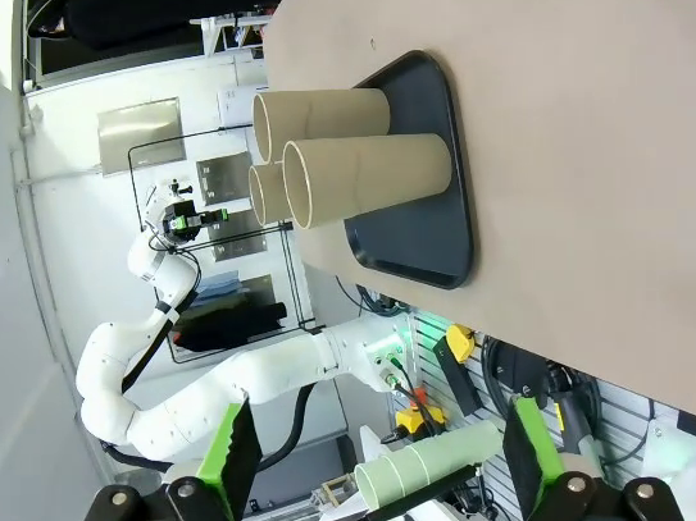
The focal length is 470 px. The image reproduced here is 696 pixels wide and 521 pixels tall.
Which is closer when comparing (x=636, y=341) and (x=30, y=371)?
(x=636, y=341)

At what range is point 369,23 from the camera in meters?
0.55

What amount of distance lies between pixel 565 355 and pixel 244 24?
3030 millimetres

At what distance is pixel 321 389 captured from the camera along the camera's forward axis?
4388mm

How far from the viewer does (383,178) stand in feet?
1.42

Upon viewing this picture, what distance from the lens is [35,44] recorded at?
3326mm

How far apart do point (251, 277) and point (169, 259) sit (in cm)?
318.3

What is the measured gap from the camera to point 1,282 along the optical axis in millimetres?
2662

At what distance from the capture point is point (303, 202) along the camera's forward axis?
1.559 feet

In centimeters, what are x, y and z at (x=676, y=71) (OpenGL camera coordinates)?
(19.5, 11.8, -21.5)

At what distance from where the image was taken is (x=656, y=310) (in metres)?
0.27

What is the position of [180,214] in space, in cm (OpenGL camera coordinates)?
(-35.9, 10.0, -95.0)

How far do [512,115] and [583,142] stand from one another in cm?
8.1

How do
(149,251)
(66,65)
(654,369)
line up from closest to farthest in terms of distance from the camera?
(654,369), (149,251), (66,65)

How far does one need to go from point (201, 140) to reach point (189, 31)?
109.4 centimetres

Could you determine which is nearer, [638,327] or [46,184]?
[638,327]

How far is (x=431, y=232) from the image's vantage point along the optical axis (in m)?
0.53

